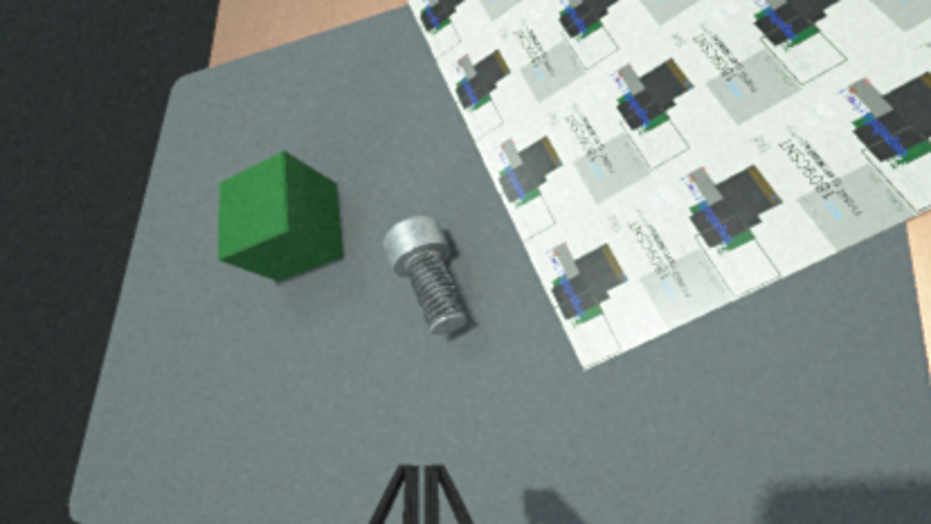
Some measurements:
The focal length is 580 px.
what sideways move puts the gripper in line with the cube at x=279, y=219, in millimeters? 60 millimeters left.
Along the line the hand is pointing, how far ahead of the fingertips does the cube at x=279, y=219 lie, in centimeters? 12.0 centimeters.
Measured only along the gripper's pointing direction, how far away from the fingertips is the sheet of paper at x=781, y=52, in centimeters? 9.5 centimeters.
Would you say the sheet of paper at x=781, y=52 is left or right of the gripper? Right.
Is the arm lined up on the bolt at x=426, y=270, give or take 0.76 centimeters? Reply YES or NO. NO.
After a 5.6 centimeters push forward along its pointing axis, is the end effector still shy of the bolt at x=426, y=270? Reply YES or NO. YES.
